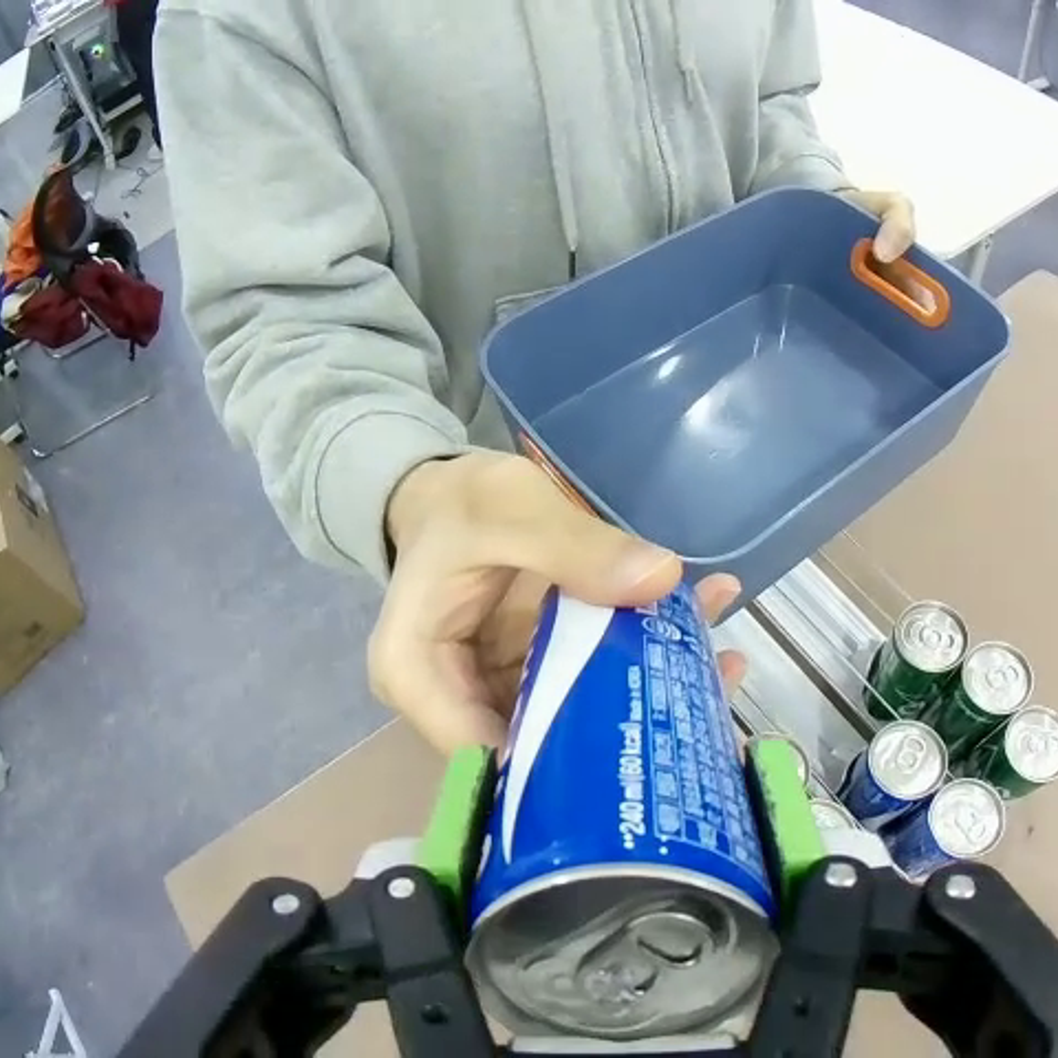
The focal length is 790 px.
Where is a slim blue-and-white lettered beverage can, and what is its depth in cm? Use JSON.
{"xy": [624, 893], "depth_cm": 9.8}
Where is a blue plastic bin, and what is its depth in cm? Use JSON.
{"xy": [732, 386], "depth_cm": 51.2}
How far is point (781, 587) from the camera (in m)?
0.68
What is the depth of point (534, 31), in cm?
39.3
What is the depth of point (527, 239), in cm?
48.5
